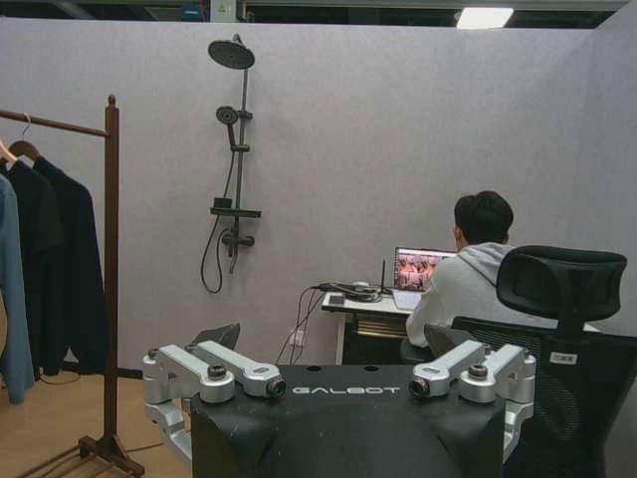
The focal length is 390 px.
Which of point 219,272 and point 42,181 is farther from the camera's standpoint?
point 219,272

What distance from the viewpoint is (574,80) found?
2.018 meters

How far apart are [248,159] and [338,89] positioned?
65.0cm

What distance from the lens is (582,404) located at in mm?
878

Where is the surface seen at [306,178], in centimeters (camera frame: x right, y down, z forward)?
(-4.6, -35.7, 223.8)

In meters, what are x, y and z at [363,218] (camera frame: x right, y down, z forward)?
(0.282, -0.128, 2.217)

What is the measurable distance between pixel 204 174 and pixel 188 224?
314mm

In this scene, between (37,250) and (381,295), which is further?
(381,295)

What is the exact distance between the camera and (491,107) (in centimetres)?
208.3

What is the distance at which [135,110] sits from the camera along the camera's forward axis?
7.624 ft

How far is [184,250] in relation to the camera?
236.1cm

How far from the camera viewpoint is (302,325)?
7.574 ft

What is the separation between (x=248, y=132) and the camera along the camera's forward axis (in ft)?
7.401

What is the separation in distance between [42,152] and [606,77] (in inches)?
123.00

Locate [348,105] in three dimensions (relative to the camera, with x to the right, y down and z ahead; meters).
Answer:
(0.194, -0.760, 2.174)

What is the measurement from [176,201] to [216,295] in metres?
0.613

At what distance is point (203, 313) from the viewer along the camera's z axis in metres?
2.380

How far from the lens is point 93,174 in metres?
2.393

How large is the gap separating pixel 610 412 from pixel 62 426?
7.475ft

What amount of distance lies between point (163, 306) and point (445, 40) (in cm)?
223.5

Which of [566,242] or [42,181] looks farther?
[566,242]
